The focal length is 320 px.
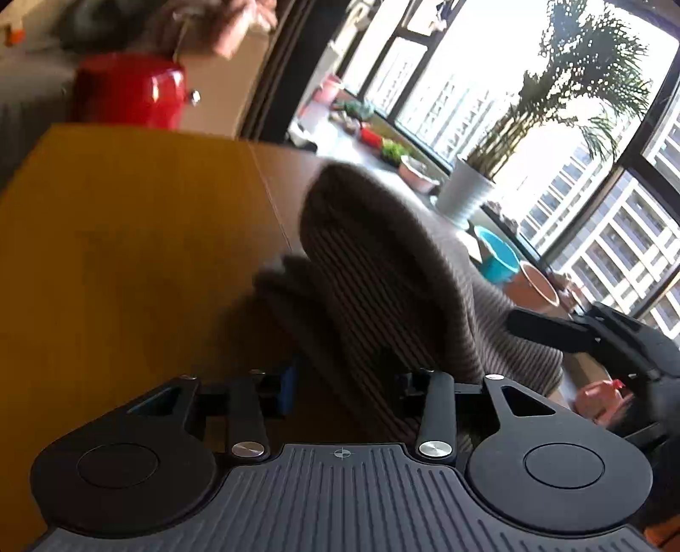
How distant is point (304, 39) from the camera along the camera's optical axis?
1.003 meters

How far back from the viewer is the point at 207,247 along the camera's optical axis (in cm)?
22.2

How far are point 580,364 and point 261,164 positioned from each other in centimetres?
199.2

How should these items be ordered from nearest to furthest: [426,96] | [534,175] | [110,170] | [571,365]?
[110,170] < [571,365] < [534,175] < [426,96]

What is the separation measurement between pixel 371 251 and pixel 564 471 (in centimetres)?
12.6

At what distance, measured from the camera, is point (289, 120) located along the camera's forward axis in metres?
1.359

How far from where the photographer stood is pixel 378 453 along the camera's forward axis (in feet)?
0.202

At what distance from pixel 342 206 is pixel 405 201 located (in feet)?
0.107

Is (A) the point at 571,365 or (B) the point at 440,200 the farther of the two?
(B) the point at 440,200

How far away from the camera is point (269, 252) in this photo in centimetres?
24.8

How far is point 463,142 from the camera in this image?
227.6cm

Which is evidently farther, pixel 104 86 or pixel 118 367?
pixel 104 86

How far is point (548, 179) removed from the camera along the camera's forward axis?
66.39 inches

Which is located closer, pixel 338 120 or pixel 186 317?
pixel 186 317

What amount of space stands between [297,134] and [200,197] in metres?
1.673

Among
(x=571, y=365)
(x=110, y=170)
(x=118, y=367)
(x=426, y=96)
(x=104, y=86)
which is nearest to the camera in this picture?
(x=118, y=367)

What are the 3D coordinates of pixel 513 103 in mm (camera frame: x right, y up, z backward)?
(1069, 1092, -1538)

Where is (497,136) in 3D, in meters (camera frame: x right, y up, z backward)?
(0.959, 0.880, -1.641)

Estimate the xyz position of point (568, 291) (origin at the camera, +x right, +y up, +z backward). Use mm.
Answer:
(1356, -72, -1542)

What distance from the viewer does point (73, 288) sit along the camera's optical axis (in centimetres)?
14.4

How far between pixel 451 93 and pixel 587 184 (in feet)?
4.689

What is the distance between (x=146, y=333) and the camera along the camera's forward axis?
154 mm

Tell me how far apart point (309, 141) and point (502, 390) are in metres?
1.913
